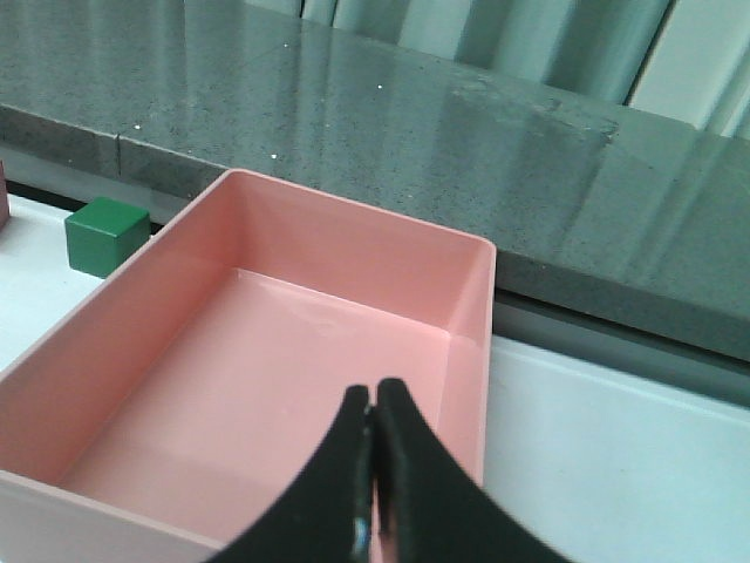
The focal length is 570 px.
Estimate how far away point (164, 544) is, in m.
0.24
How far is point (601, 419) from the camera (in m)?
0.49
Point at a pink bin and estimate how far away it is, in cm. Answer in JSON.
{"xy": [172, 405], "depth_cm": 40.5}
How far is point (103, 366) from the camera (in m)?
0.36
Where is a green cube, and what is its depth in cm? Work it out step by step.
Location: (108, 229)
Edges: (69, 263), (132, 206)
Span in pixels = √((132 - 69)² + (263 - 206)²) = 85 px
Real span ≈ 7.1 cm
Depth = focal length × real span / span in pixels = 570 × 7.1 / 85 = 47.6 cm
